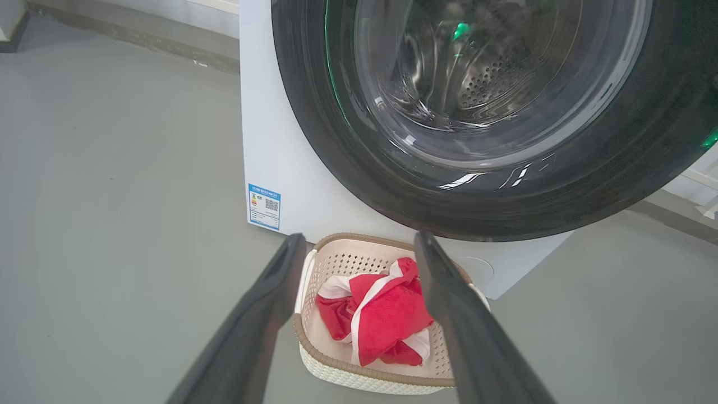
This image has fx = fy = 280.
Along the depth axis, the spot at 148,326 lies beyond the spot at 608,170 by 10.5 cm.
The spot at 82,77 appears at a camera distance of 93.7 cm.
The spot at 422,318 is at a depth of 40.8 cm.
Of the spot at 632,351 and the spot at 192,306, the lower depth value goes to the spot at 192,306.
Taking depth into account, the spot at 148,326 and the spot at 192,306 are 6.9 cm apart.
